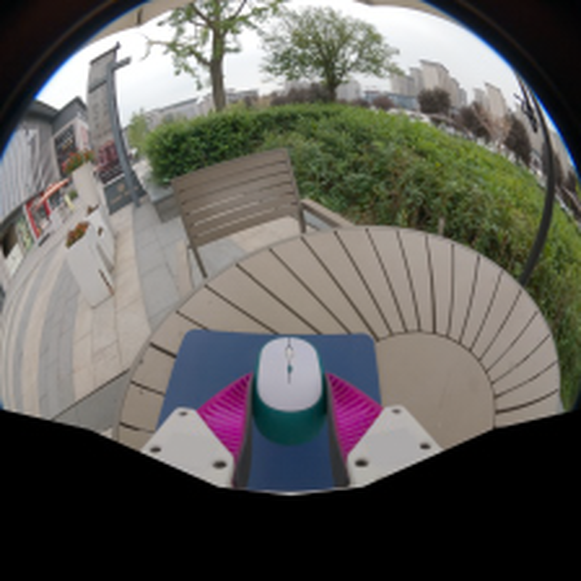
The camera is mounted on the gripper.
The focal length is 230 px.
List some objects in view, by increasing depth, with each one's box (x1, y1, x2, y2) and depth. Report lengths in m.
- blue mouse pad: [158, 329, 381, 493]; 0.267 m
- brown slatted chair: [171, 148, 350, 278]; 0.761 m
- gray sign post: [88, 57, 145, 208]; 3.123 m

